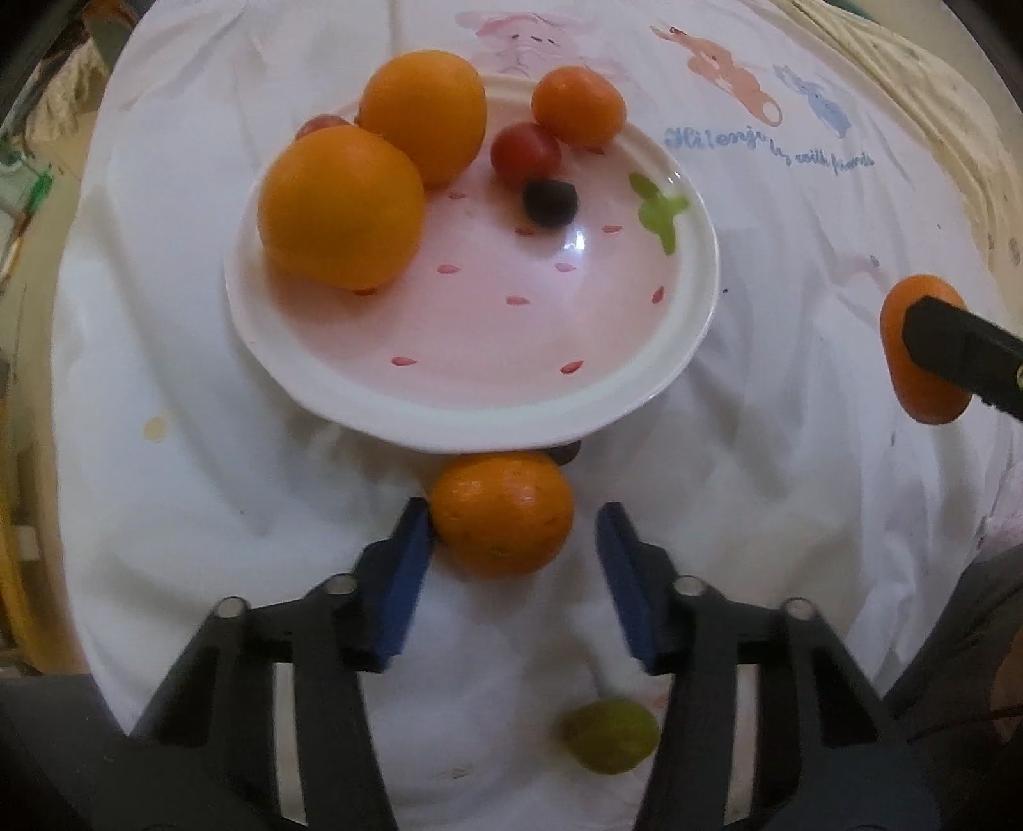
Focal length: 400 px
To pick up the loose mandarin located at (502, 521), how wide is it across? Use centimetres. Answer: 4.1
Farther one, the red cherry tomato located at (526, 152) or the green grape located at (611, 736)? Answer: red cherry tomato
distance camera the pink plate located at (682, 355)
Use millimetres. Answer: 122
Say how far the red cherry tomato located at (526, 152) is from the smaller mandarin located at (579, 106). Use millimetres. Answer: 33
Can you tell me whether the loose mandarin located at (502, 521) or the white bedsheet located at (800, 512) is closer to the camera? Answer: loose mandarin
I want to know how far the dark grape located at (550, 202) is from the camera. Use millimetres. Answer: 146
